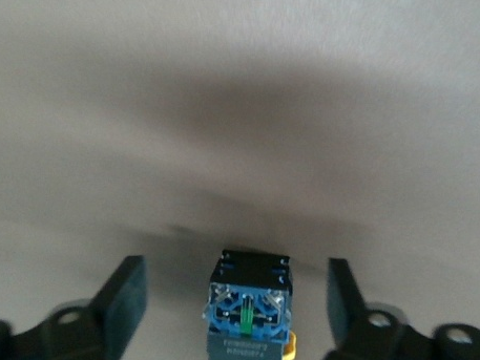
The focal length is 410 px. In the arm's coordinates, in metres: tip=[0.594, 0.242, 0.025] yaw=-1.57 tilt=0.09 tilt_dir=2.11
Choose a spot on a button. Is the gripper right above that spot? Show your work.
Button: pixel (248, 319)
Going straight down, the gripper lands at: (246, 247)
Error right in the picture ≈ 0.003 m
Error up in the picture ≈ -0.021 m
Picture right, in the arm's axes = (cos(yaw), sin(yaw)) = (cos(-1.57), sin(-1.57)) = (0.001, -1.000)
Picture up, in the arm's axes = (-sin(yaw), cos(yaw)) = (1.000, 0.001)
Move = error right × picture right + error up × picture up = 0.003 × (0.001, -1.000) + (-0.021) × (1.000, 0.001) = (-0.021, -0.003) m
New position = tip + move = (0.594, 0.242) + (-0.021, -0.003) = (0.573, 0.239) m
Distance to move = √((-0.021)² + (-0.003)²) = 0.021 m
Lined up (within 0.02 m)? 0.021 ≥ 0.02, so no
